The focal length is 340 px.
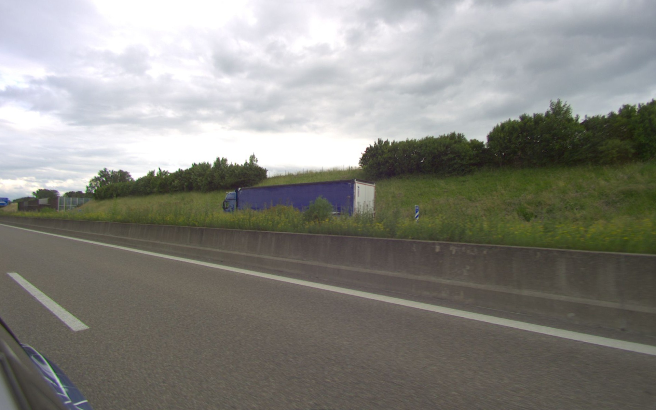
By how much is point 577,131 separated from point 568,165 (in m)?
3.26

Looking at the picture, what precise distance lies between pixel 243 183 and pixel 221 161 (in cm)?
1225

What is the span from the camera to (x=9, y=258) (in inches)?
436

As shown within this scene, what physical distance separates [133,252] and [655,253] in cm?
1394

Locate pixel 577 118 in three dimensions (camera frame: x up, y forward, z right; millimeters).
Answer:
(8319, 33986, 25394)

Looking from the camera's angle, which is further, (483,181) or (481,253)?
(483,181)

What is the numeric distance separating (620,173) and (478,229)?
3236 cm

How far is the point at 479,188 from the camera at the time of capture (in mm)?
34993

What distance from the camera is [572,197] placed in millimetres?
28144

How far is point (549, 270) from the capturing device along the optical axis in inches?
184

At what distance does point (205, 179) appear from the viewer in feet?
251

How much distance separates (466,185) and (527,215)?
394 inches

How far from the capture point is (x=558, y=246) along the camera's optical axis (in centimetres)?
486

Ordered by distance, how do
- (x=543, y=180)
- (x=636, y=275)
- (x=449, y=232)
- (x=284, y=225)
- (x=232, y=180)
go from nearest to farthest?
1. (x=636, y=275)
2. (x=449, y=232)
3. (x=284, y=225)
4. (x=543, y=180)
5. (x=232, y=180)

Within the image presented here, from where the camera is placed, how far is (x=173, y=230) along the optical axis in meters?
12.1

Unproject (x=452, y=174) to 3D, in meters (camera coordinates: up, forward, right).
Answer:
(3.45, 41.55, 15.79)

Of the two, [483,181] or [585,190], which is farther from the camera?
[483,181]

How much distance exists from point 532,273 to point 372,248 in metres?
2.66

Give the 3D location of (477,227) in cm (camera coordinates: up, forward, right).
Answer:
(-43, 635, 288)

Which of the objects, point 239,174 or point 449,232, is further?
point 239,174

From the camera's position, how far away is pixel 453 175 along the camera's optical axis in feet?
131

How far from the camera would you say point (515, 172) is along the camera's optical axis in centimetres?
3699

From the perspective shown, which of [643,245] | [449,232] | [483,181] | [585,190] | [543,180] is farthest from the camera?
[483,181]
